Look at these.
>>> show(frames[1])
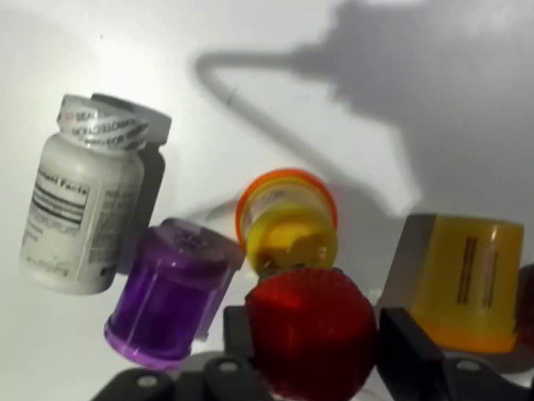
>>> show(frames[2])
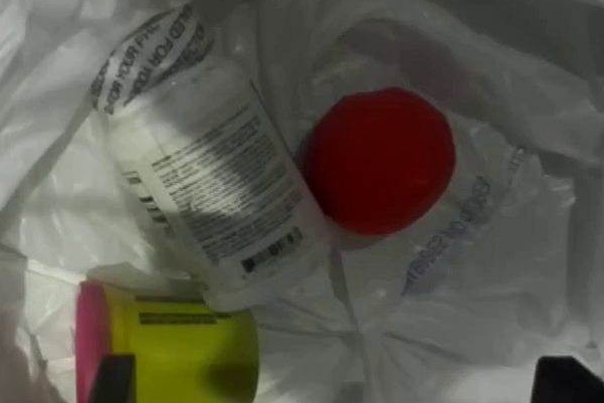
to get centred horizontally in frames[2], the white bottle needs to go right.
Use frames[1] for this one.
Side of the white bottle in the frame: left.
